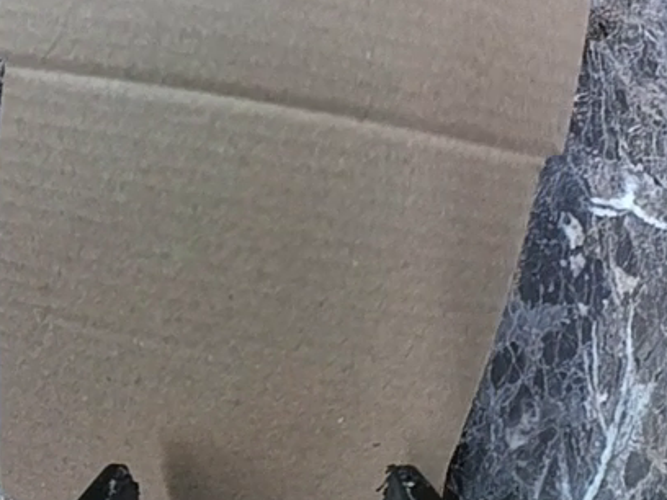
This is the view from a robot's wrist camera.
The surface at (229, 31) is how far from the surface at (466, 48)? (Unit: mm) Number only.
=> 42
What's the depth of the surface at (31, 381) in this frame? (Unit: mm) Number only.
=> 102
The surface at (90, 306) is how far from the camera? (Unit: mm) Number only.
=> 101
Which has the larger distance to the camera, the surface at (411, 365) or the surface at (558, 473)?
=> surface at (558, 473)
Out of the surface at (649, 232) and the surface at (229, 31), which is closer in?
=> surface at (229, 31)
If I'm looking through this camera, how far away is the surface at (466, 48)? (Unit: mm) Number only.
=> 93
